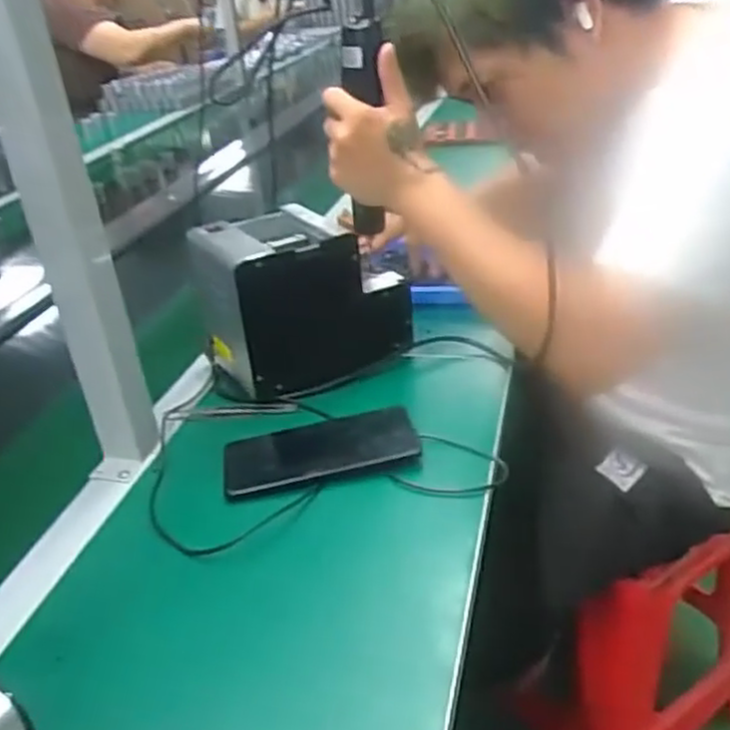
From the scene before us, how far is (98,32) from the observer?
2408 mm

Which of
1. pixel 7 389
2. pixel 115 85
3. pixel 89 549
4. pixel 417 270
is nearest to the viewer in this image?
pixel 89 549

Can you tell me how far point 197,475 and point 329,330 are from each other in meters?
0.19

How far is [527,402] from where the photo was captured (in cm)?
81.8

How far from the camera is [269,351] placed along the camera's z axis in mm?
718

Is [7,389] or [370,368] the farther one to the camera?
[7,389]

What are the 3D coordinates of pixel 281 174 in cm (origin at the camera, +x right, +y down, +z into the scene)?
(-29.9, -68.6, 272.9)

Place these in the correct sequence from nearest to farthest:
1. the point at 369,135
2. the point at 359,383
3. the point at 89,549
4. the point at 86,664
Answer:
the point at 86,664 → the point at 89,549 → the point at 369,135 → the point at 359,383

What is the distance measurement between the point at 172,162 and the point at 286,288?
1.11m

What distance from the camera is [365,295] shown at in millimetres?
748

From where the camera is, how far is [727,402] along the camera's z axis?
0.86m

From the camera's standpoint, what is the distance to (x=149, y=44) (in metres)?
2.49

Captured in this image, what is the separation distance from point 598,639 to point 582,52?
0.72m

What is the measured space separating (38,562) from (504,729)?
31.89 inches

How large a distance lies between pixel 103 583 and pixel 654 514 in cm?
57.5

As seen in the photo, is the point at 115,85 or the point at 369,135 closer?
the point at 369,135

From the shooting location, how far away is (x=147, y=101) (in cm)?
247.9

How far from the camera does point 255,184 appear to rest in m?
2.61

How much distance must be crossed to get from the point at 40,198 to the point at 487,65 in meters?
0.43

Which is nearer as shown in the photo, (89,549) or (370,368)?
(89,549)

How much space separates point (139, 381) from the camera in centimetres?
66.6

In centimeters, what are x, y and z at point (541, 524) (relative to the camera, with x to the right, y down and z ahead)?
(19.6, 17.7, 84.4)

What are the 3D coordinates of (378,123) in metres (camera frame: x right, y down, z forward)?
(0.012, -0.223, 0.700)
